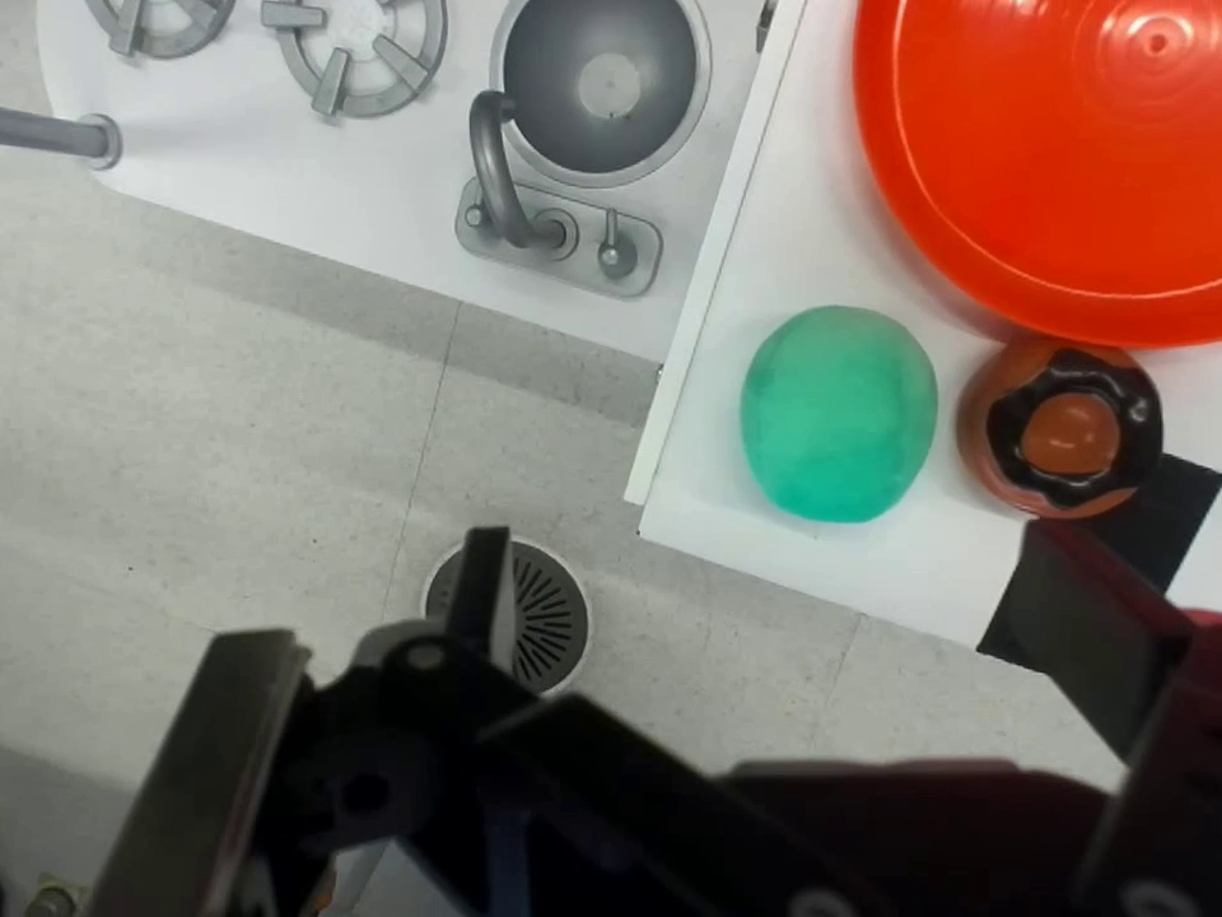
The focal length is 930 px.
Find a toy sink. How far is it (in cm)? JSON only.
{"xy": [603, 91], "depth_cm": 71.4}
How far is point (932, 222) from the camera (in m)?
0.301
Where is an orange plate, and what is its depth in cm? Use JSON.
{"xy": [1164, 167], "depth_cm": 29.3}
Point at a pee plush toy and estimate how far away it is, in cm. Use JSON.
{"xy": [838, 415], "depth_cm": 27.8}
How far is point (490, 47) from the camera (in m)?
0.685
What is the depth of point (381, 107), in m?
0.701
